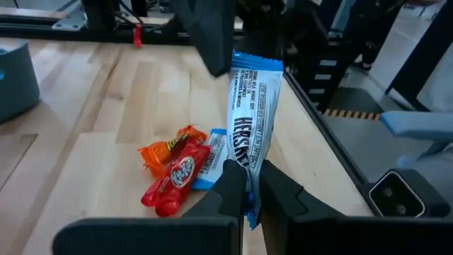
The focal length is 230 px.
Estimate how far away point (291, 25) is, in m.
0.170
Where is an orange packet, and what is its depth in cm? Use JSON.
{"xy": [158, 153], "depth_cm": 24.1}
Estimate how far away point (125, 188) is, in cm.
22.9
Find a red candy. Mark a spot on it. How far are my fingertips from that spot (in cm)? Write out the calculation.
Where the fingertips would meet: pixel (249, 169), depth ≈ 11.0 cm
Red candy: pixel (165, 195), depth ≈ 21.4 cm
Ahead = object depth − fingertip depth = 21.4 − 11.0 = 10.4 cm
Right of the fingertips ≈ -6.9 cm
Down from the fingertips ≈ 4.2 cm
Distance = √(ahead² + right² + down²) = √(10.4² + (-6.9)² + 4.2²) = 13.2 cm
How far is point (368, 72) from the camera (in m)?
2.590
